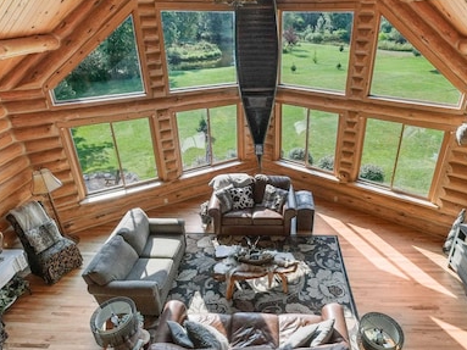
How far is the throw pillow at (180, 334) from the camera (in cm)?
356.0
